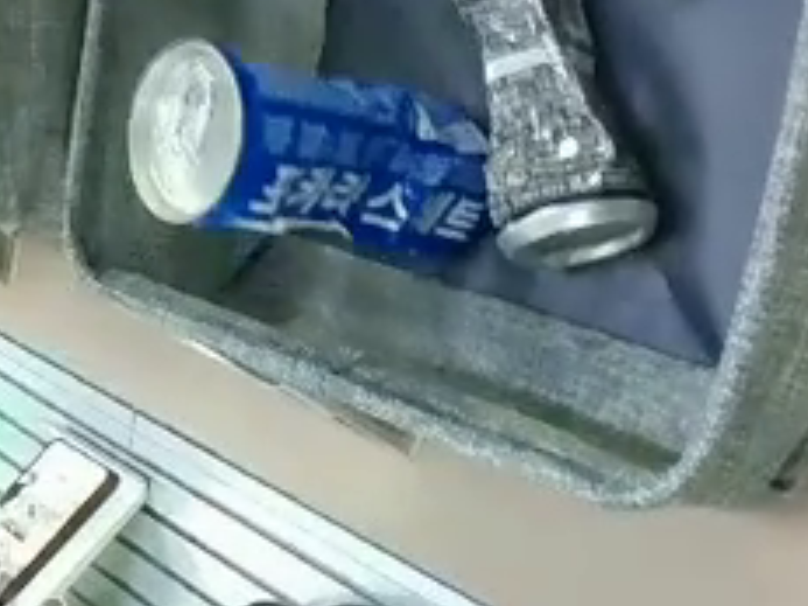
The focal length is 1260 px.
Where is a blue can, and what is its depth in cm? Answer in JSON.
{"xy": [246, 145], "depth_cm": 35.6}
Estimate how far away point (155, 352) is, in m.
0.58
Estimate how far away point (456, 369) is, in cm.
43.3
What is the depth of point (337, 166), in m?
0.38
